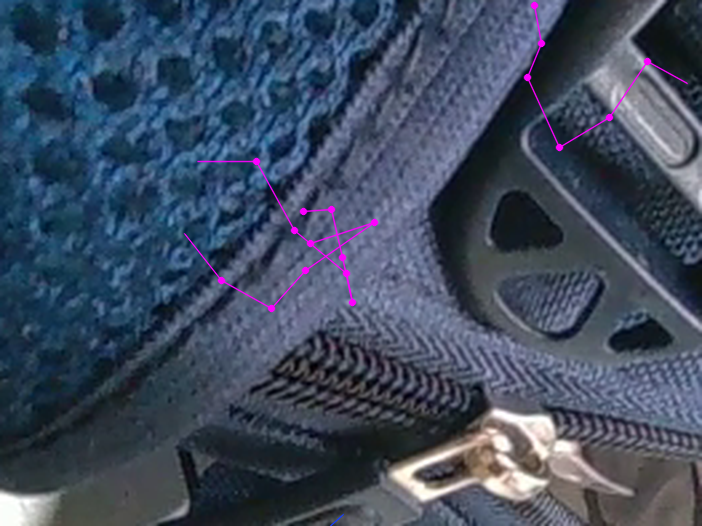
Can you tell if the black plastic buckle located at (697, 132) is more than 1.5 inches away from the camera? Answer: Yes
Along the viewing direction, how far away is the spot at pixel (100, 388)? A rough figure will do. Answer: 3 inches
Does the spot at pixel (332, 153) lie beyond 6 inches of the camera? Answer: No
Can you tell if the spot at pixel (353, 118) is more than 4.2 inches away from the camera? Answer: No
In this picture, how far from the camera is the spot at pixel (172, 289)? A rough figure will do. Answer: 3 inches
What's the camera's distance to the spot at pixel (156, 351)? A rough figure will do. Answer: 3 inches
